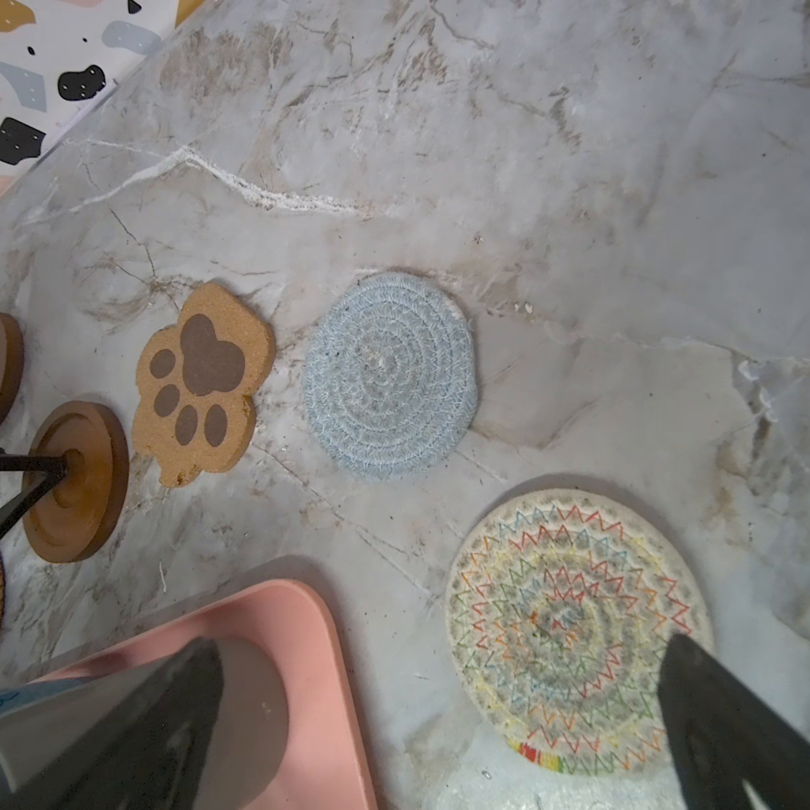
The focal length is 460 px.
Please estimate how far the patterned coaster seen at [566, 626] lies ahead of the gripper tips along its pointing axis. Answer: ~6.9 centimeters.
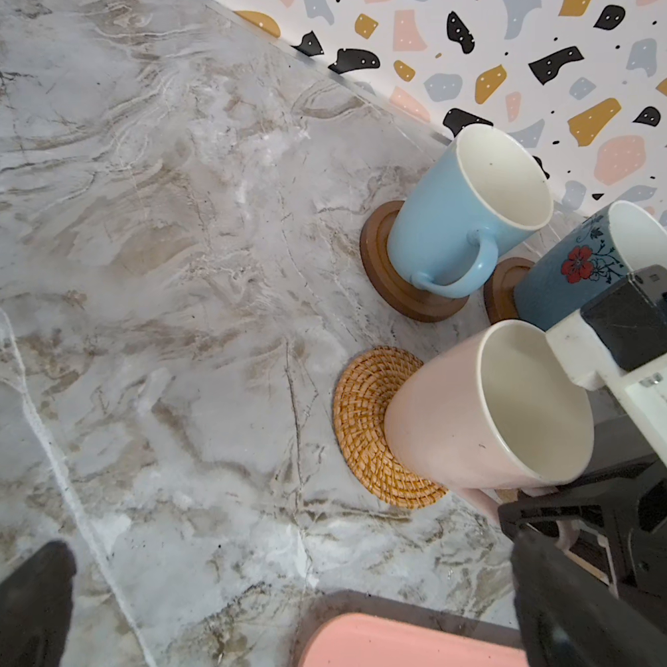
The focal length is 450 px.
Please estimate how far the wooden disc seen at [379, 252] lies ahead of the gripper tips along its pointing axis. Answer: ~28.9 centimeters.
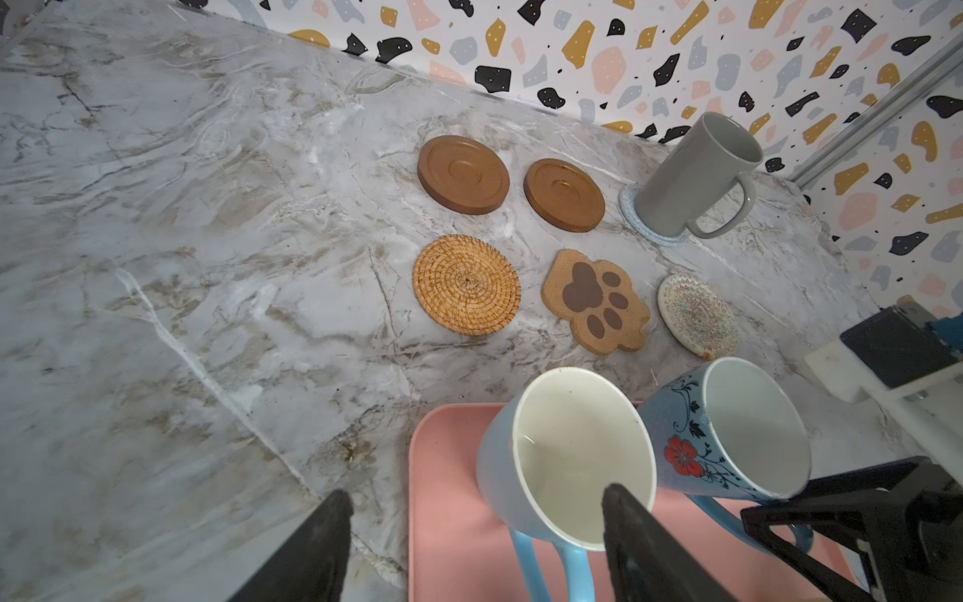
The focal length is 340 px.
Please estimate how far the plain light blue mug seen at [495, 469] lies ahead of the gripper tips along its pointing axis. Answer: ~6.7 centimeters.
